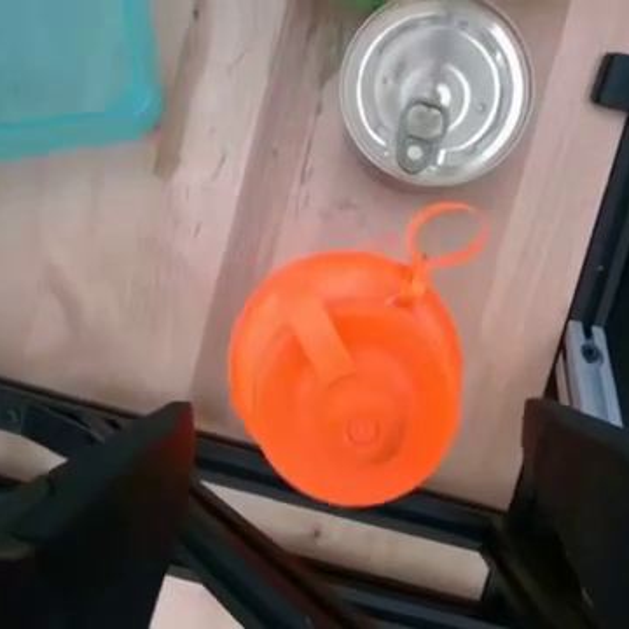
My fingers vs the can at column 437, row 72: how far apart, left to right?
Around 48 millimetres right.
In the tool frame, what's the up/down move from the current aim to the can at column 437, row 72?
Move 73 millimetres up.
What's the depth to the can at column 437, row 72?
Approximately 250 millimetres.
